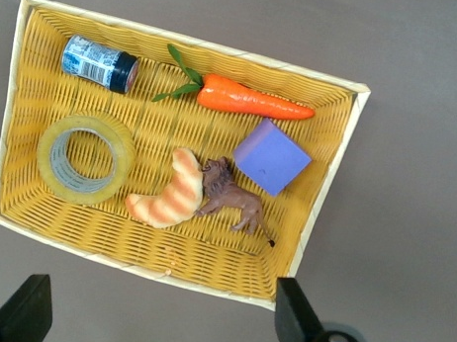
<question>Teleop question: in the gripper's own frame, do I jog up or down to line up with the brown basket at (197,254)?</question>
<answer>down</answer>
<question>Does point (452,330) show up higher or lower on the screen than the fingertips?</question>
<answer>lower</answer>
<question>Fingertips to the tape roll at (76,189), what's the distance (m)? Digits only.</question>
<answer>0.340</answer>
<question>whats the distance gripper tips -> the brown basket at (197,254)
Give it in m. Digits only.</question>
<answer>0.354</answer>
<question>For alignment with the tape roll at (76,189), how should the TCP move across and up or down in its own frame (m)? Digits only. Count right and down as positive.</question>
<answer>[-0.130, 0.029]</answer>
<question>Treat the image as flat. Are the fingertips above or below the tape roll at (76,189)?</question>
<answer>below</answer>
